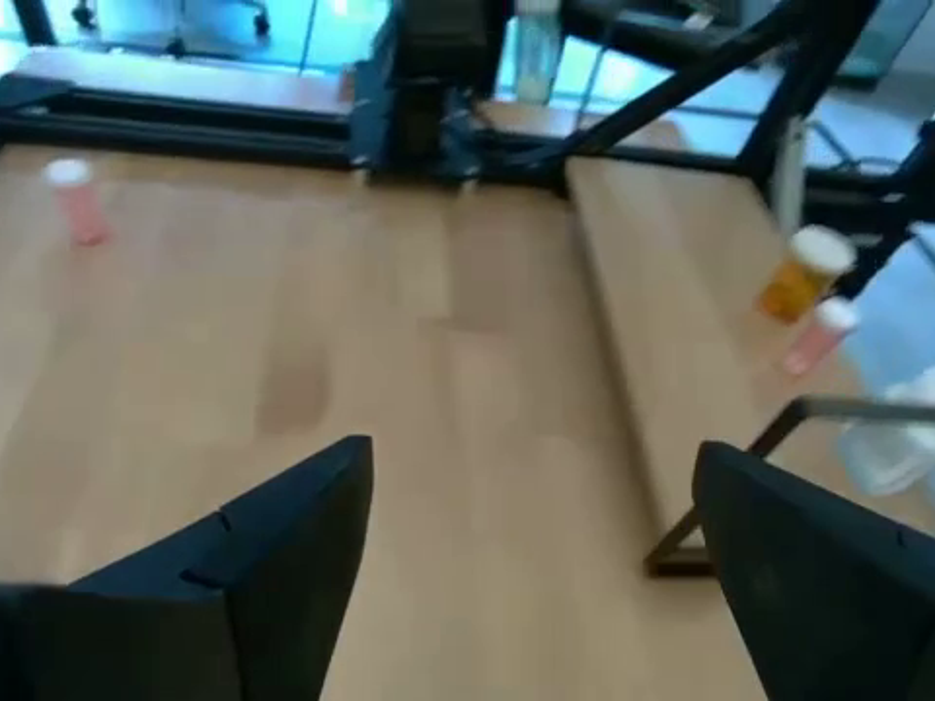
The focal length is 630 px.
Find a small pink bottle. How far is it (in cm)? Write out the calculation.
Location: (67, 174)
Edges: (64, 159), (92, 244)
Apparent span = sqrt((92 - 64)**2 + (244 - 159)**2) = 89 px
Physical span ~ 6.6 cm
Depth = focal length * physical span / apparent span = 630 * 6.6 / 89 = 46.7 cm
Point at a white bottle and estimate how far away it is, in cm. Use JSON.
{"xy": [897, 450], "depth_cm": 38.4}
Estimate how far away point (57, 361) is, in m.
0.420
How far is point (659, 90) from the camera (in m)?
0.601
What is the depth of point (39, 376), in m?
0.410
